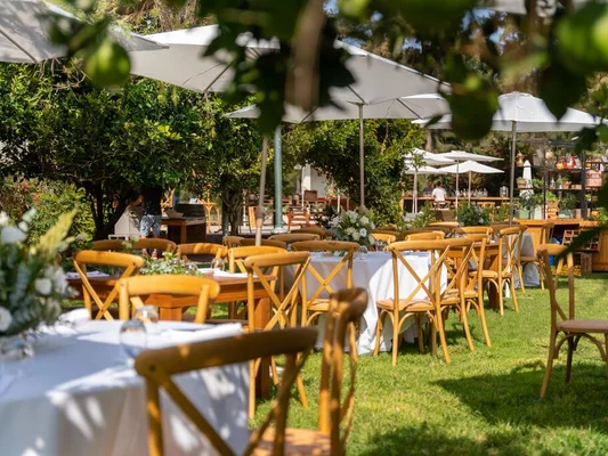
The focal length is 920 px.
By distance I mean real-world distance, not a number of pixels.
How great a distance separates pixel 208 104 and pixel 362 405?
269 inches

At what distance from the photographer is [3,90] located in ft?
33.7

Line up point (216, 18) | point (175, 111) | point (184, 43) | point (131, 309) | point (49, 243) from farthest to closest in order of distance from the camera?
point (175, 111) → point (184, 43) → point (131, 309) → point (49, 243) → point (216, 18)

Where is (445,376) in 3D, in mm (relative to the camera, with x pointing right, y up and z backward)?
(954, -1004, -6228)

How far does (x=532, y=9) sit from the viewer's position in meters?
0.64

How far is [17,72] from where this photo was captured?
10.3m

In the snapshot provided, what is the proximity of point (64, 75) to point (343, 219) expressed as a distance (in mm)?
4865

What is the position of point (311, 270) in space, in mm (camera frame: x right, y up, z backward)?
(58, -309, -6676)

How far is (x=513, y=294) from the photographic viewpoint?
9.78m

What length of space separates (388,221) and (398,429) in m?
11.4

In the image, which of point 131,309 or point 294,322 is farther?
point 294,322

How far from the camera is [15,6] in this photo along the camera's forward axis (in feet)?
19.3

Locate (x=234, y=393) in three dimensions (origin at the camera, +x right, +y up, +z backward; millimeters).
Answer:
(-206, -492, -2741)

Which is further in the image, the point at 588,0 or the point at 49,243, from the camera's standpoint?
the point at 49,243

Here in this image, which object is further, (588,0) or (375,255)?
(375,255)

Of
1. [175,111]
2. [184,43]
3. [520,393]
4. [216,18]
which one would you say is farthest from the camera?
[175,111]

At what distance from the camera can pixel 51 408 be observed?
2167 mm

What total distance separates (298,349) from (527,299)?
30.5ft

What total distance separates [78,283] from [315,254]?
7.79 ft

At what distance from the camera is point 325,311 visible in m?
6.71

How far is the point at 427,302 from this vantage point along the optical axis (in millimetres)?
6947

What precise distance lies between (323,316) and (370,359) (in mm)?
500

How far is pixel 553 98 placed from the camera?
25.9 inches
